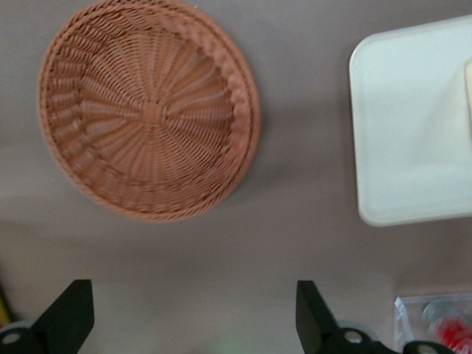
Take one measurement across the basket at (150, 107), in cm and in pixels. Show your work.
True size ≈ 28.6 cm
Edge pixels: (39, 107), (259, 107)
Apparent size = 259 - 39 = 220 px
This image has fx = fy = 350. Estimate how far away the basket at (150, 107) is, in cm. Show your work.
Depth = focal length · true size / apparent size = 350 · 28.6 / 220 = 45.5 cm
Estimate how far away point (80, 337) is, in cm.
13.4
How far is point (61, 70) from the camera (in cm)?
44.5
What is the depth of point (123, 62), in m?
0.461
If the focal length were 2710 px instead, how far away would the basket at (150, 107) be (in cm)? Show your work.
Depth = focal length · true size / apparent size = 2710 · 28.6 / 220 = 352.3 cm
